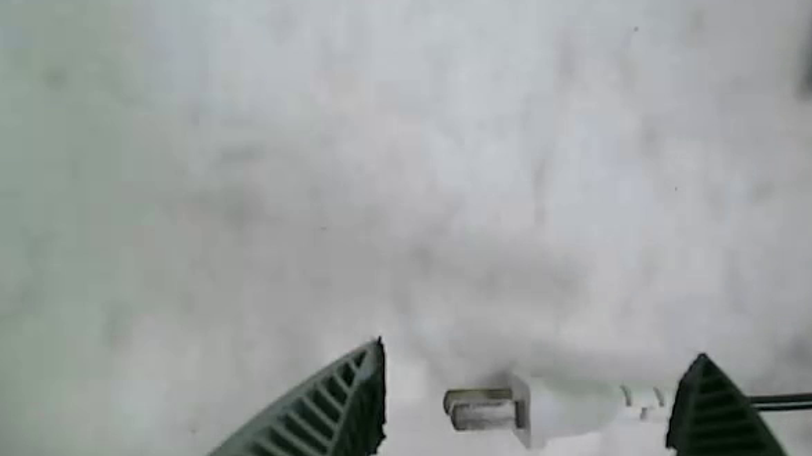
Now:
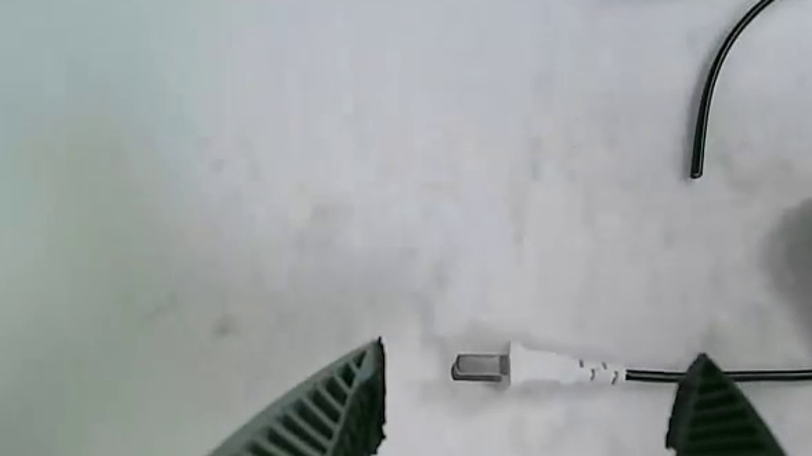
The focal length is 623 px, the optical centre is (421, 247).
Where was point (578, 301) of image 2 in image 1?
[628, 292]
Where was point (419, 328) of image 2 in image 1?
[396, 334]
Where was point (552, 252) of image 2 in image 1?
[593, 217]
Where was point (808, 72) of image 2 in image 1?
out of view
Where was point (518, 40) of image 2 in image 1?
out of view
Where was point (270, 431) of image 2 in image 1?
on the gripper
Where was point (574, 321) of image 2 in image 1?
[620, 320]
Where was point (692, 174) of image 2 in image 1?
out of view
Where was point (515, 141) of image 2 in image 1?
[542, 29]
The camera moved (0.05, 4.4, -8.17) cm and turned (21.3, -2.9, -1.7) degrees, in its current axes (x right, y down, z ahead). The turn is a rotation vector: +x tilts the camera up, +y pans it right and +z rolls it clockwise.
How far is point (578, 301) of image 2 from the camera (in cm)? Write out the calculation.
Match in image 1: (628, 292)
Lens distortion: small
Without the rotation = (628, 292) rotated by (-21.3, 2.9, 1.7) degrees = (683, 555)
Parallax in y = 555 - 301 = 254 px
Pixels from centre = 555 - 247 = 308 px
Depth = (focal length * move down - pixels from centre * move ahead) / parallax = (623 * 4.4 - 308 * (-8.17)) / 254 = (2741.2 - (-2516.36)) / 254 = 5257.56 / 254 = 20.7 cm
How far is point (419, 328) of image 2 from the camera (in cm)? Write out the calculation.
Match in image 1: (396, 334)
Lens distortion: small
Without the rotation = (396, 334) rotated by (-21.3, 2.9, 1.7) degrees = (420, 595)
Parallax in y = 595 - 328 = 267 px
Pixels from centre = 595 - 247 = 348 px
Depth = (focal length * move down - pixels from centre * move ahead) / parallax = (623 * 4.4 - 348 * (-8.17)) / 267 = (2741.2 - (-2843.16)) / 267 = 5584.36 / 267 = 20.9 cm
